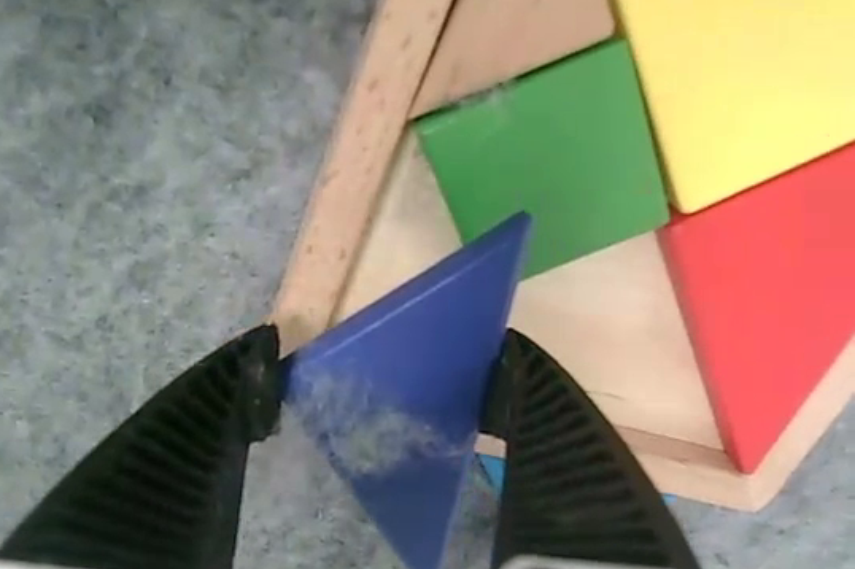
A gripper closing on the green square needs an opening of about 4 centimeters.
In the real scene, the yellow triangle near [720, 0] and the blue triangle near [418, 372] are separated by 8 centimeters, point to point.
